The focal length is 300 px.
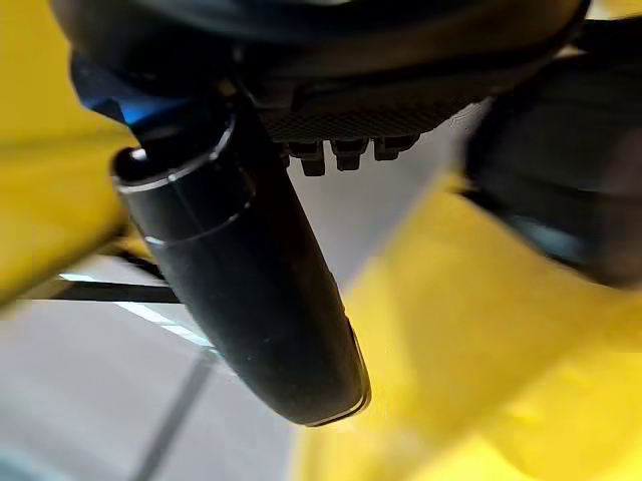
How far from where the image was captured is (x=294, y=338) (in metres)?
0.075

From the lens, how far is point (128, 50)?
0.046 m

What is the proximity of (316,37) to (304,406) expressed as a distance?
8.9 centimetres

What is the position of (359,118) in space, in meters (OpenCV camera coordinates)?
(0.009, -0.030, 0.069)

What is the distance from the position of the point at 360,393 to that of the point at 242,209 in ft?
0.245

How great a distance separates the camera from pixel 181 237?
61 millimetres

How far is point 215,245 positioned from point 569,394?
18.8 centimetres

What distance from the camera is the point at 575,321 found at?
0.558 feet

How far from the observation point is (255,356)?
3.02 inches

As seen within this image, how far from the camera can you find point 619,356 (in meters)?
0.141

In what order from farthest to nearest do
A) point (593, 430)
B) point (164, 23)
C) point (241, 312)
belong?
point (593, 430) → point (241, 312) → point (164, 23)

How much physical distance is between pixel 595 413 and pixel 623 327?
0.045 meters

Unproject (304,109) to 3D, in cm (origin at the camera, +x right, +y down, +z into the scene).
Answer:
(-0.3, -2.9, 6.2)

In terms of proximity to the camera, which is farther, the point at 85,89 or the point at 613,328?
the point at 613,328

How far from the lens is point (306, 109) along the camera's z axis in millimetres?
62

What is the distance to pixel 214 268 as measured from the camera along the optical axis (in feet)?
0.214

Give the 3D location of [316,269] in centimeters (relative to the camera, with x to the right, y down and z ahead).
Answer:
(-0.1, 0.5, 7.6)

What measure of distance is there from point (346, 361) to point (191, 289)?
49mm

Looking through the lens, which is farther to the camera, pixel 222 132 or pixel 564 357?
pixel 564 357

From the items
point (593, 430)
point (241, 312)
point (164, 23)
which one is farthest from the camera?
point (593, 430)

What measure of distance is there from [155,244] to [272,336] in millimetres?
34

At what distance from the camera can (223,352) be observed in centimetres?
8.1

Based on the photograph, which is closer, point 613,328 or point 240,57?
point 240,57
